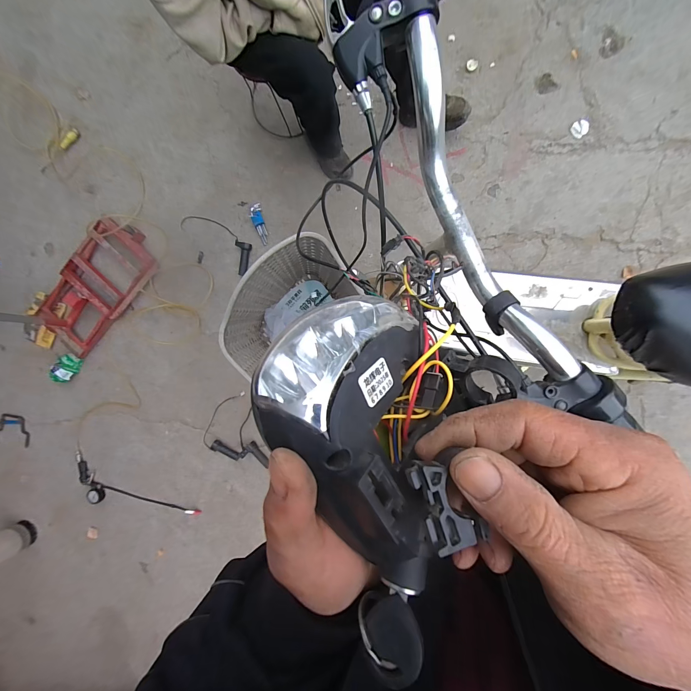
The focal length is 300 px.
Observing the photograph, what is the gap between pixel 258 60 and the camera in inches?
34.72

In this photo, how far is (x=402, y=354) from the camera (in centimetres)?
15.0

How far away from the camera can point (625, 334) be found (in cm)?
50.6

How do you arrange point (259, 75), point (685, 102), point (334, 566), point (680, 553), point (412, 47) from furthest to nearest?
point (685, 102) → point (259, 75) → point (412, 47) → point (334, 566) → point (680, 553)

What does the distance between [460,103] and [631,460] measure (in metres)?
1.350

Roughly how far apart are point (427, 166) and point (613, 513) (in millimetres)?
272

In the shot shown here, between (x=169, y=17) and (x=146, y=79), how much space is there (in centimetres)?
85.7

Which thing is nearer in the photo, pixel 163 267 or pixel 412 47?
pixel 412 47

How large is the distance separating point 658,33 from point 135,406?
2.480 meters

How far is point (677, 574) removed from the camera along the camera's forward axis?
9.8 centimetres

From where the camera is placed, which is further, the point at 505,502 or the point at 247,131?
the point at 247,131

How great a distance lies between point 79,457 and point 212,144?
4.999 ft

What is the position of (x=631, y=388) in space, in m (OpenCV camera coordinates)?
(1.069, 0.159, 1.129)

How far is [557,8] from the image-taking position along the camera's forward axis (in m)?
1.109

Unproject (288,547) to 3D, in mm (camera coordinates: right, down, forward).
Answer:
(-23, 82, 122)

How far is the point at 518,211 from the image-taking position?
1168 millimetres

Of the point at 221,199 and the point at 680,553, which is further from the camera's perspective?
the point at 221,199

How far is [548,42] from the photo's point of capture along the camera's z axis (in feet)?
3.661

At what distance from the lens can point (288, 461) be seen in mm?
110

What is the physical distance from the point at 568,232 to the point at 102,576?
2.474 meters

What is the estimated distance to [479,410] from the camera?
13.3 cm

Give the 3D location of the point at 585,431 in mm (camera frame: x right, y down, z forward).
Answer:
(94, 34, 117)

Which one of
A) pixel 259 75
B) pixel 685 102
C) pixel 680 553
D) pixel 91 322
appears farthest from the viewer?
pixel 91 322
